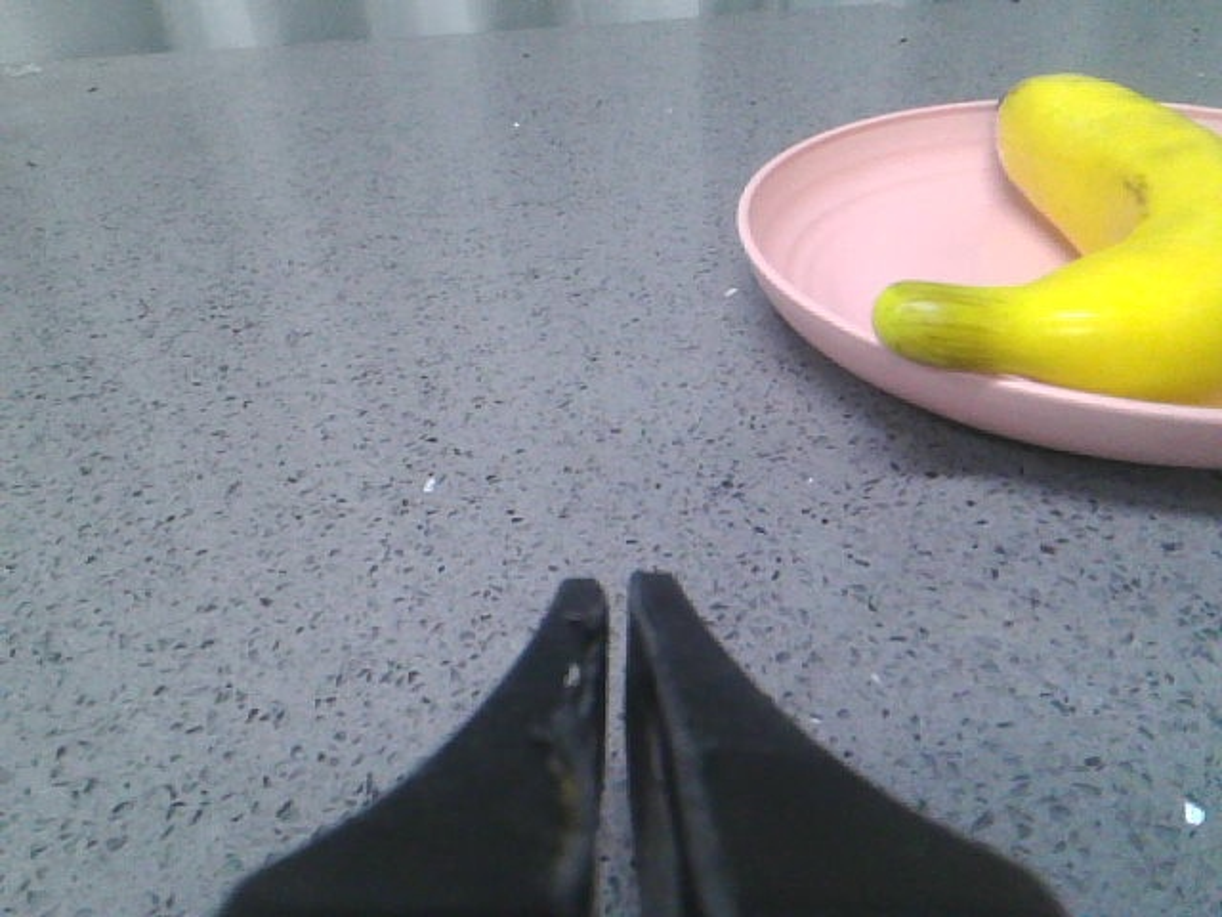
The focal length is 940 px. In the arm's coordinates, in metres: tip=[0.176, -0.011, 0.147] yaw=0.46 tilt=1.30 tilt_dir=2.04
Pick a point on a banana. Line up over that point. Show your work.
Banana: pixel (1108, 268)
Going straight down, the gripper lands at: (608, 864)
Gap right in the picture ≈ 0.102 m
Gap up in the picture ≈ 0.100 m
Picture right, in the arm's axes = (cos(yaw), sin(yaw)) = (cos(0.46), sin(0.46)) = (0.896, 0.444)
Picture up, in the arm's axes = (-sin(yaw), cos(yaw)) = (-0.444, 0.896)
Move = gap right × picture right + gap up × picture up = 0.102 × (0.896, 0.444) + 0.100 × (-0.444, 0.896) = (0.047, 0.135) m
Goal = tip + move = (0.176, -0.011) + (0.047, 0.135) = (0.223, 0.124) m
Distance to move = √(0.047² + 0.135²) = 0.143 m
Lined up to begin with (within 0.02 m)? 0.143 ≥ 0.02, so no
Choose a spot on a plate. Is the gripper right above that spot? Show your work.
Plate: pixel (860, 230)
Going straight down, the gripper lands at: (608, 864)
Gap right in the picture ≈ 0.083 m
Gap up in the picture ≈ 0.212 m
Picture right, in the arm's axes = (cos(yaw), sin(yaw)) = (cos(0.46), sin(0.46)) = (0.896, 0.444)
Picture up, in the arm's axes = (-sin(yaw), cos(yaw)) = (-0.444, 0.896)
Move = gap right × picture right + gap up × picture up = 0.083 × (0.896, 0.444) + 0.212 × (-0.444, 0.896) = (-0.020, 0.227) m
Goal = tip + move = (0.176, -0.011) + (-0.020, 0.227) = (0.156, 0.216) m
Distance to move = √((-0.020)² + 0.227²) = 0.228 m
Lined up (within 0.02 m)? 0.228 ≥ 0.02, so no
